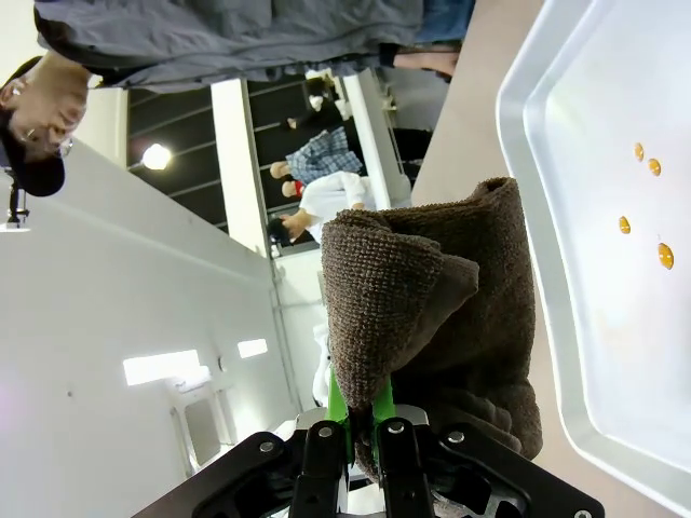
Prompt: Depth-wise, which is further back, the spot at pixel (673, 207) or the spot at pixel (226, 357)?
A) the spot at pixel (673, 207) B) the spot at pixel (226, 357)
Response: B) the spot at pixel (226, 357)

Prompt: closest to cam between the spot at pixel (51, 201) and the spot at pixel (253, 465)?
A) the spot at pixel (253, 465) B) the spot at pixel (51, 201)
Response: A) the spot at pixel (253, 465)

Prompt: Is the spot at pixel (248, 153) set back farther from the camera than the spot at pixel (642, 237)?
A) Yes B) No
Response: A) Yes

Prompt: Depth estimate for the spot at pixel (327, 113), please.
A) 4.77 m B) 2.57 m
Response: A) 4.77 m

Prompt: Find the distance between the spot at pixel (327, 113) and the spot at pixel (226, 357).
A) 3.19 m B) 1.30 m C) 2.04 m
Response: A) 3.19 m

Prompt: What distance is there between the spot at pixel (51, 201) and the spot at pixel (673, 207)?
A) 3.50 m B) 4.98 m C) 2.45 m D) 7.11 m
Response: C) 2.45 m

